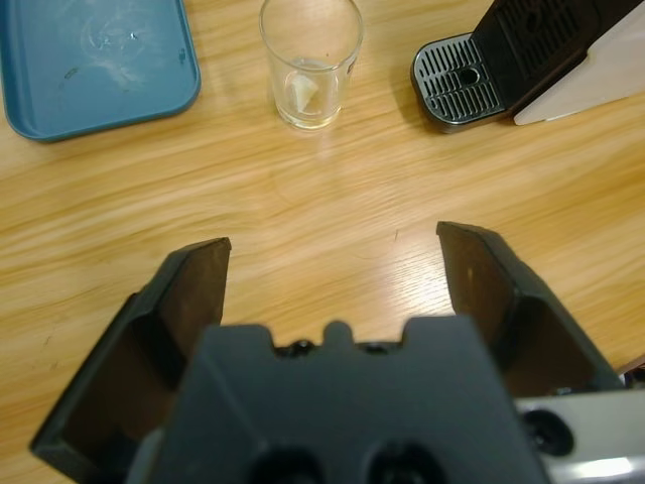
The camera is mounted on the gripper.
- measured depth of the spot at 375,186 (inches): 11.4
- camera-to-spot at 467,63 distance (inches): 11.1
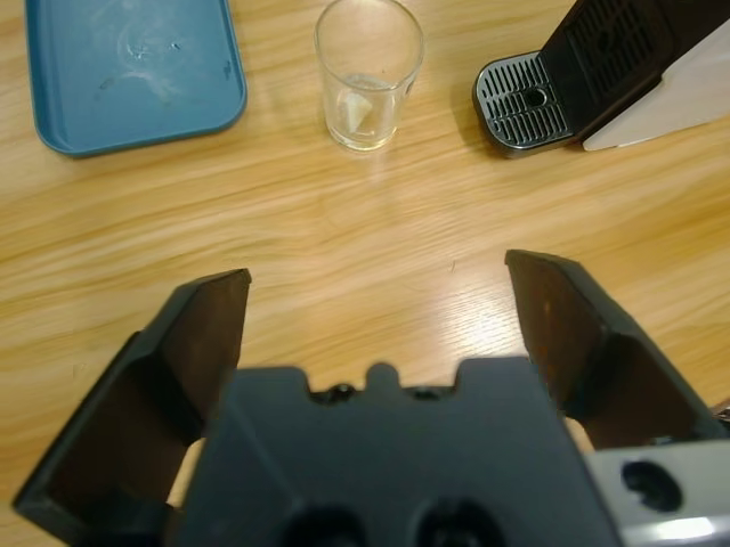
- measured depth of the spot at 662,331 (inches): 12.4
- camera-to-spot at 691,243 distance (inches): 12.9
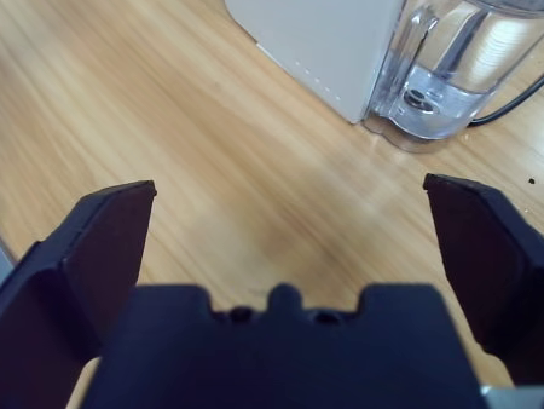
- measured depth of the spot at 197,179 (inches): 11.5
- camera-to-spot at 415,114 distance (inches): 10.1
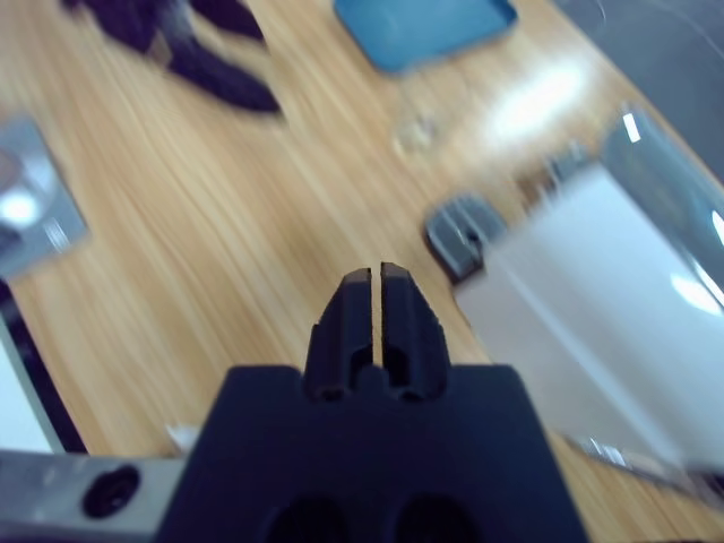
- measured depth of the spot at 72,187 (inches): 14.7
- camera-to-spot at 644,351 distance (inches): 7.5
